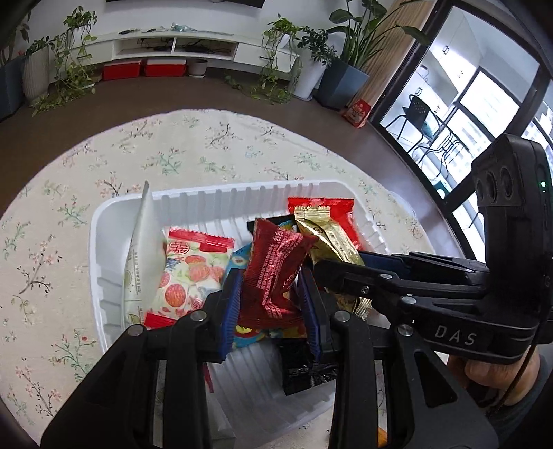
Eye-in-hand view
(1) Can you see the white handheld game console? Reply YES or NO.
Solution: NO.
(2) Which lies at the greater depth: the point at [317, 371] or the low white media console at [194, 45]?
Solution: The low white media console at [194, 45].
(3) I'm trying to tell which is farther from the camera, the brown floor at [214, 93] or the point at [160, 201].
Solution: The brown floor at [214, 93].
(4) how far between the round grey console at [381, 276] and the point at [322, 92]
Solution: Not in the image.
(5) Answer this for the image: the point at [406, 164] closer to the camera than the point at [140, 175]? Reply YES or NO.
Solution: NO.
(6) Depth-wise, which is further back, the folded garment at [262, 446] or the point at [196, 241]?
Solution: Folded garment not visible.
